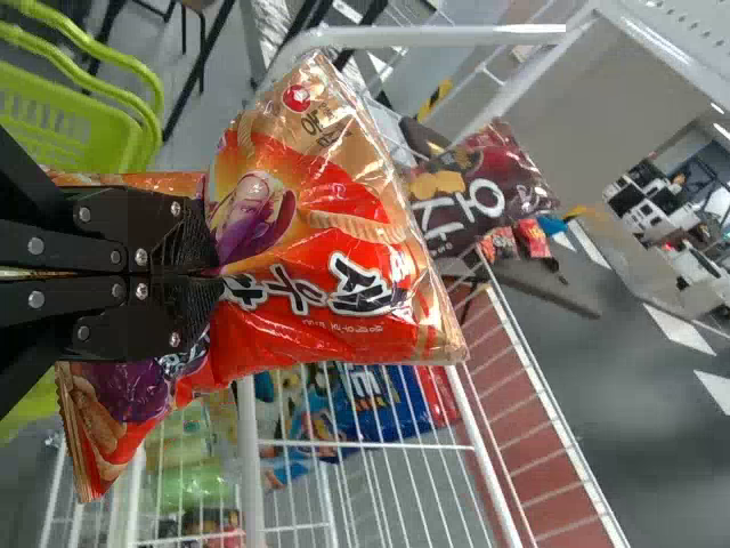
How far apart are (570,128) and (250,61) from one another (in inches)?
82.96

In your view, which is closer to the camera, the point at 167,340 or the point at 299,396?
the point at 167,340

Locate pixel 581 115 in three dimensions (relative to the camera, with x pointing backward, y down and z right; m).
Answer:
(-2.028, -0.708, 0.958)

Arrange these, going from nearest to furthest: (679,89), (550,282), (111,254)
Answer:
1. (111,254)
2. (550,282)
3. (679,89)

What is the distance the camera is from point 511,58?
2076 millimetres

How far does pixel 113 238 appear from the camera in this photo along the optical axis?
121mm

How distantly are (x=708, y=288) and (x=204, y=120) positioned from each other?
21.707 ft

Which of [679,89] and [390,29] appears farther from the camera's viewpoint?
[679,89]

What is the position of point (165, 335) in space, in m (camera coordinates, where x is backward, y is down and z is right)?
(-0.143, 0.020, -0.065)

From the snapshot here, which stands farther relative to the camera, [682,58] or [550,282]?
[550,282]

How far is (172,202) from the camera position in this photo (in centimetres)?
14.4

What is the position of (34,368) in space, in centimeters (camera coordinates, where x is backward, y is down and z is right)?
(-10.4, 2.3, -7.8)

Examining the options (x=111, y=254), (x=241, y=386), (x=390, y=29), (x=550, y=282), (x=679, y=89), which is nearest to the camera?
(x=111, y=254)

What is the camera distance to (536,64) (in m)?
0.518

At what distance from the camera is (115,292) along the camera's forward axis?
0.402 ft

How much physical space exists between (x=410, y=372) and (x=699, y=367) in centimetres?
597.8

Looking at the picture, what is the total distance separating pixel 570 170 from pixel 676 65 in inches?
80.54

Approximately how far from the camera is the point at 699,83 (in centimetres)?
37.2

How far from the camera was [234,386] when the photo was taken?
557 millimetres

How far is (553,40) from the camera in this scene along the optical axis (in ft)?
1.633

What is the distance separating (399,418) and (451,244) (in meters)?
0.195

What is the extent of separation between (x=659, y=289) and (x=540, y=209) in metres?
6.431

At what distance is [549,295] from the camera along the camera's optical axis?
1.439 metres
